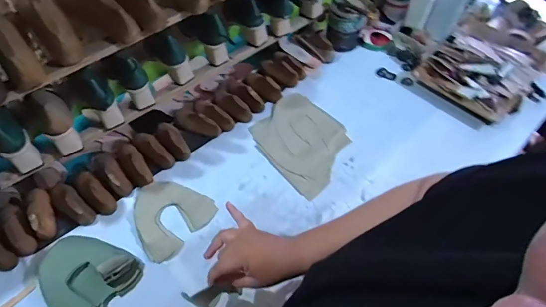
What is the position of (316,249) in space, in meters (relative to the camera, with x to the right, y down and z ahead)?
(0.063, 0.142, 0.511)

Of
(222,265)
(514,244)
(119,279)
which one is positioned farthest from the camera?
(119,279)

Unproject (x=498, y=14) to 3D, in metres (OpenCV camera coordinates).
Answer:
(0.898, -0.553, 1.381)

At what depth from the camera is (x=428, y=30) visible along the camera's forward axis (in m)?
1.170

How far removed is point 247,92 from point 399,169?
0.448 m

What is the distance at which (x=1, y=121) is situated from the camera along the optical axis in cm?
68.6

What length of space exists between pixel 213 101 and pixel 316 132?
0.294 meters

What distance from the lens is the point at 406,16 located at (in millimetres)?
1151

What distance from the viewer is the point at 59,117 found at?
703 mm

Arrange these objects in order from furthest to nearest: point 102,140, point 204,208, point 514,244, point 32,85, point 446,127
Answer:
1. point 102,140
2. point 446,127
3. point 204,208
4. point 32,85
5. point 514,244

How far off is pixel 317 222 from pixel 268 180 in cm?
16.2

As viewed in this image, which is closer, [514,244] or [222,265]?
[514,244]

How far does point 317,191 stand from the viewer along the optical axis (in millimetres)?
844

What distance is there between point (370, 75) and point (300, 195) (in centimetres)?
46.2

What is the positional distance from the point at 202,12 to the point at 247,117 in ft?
1.015

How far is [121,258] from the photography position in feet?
2.296

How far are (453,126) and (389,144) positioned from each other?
0.670ft

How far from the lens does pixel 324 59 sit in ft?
3.485

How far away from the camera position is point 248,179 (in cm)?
85.9

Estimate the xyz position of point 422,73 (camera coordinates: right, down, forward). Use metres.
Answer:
(0.432, -0.232, 1.007)

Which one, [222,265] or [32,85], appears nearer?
[222,265]

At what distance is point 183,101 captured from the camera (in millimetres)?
1187

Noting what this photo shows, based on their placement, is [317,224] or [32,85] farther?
[317,224]
